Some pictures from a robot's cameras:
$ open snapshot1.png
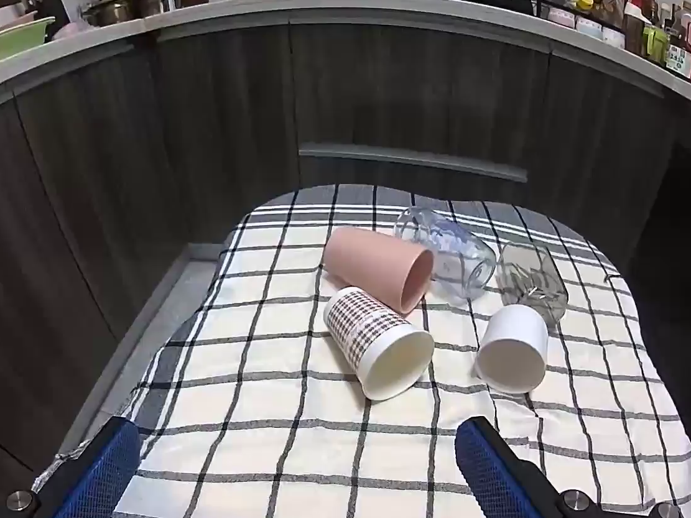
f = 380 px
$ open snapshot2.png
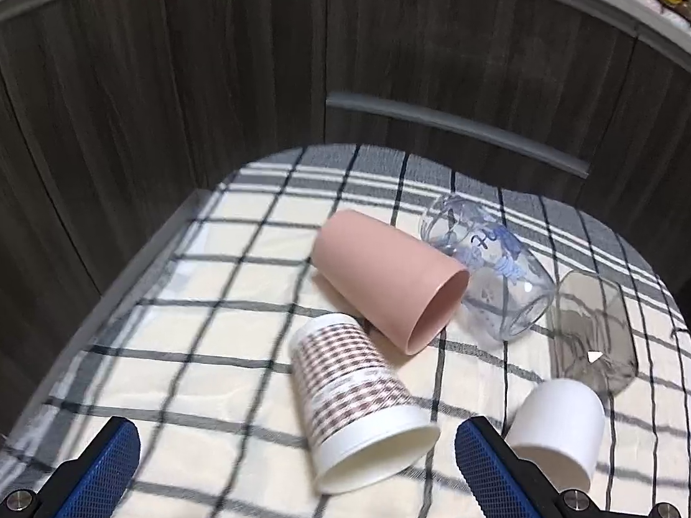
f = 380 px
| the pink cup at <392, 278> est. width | 66 millimetres |
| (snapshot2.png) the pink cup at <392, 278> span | 121 millimetres |
